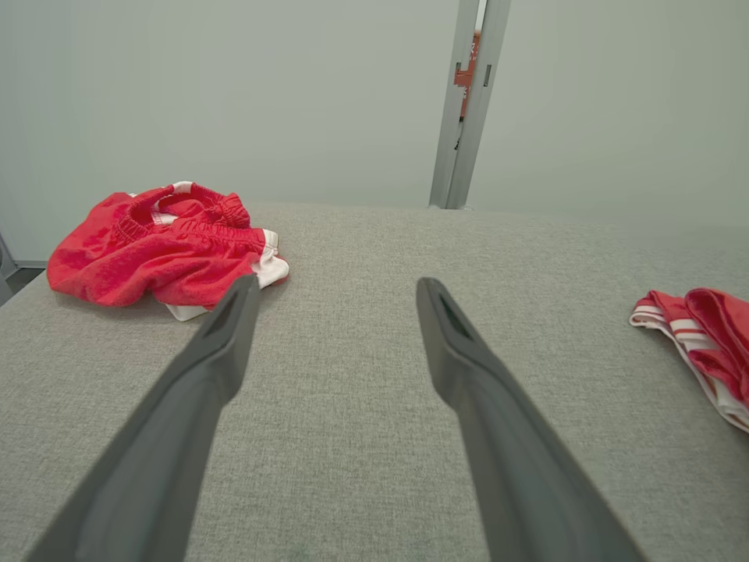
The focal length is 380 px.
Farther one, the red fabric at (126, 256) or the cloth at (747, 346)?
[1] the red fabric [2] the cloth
1
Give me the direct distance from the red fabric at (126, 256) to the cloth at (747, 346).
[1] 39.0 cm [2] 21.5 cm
1
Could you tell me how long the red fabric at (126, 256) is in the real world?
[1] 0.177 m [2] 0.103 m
1
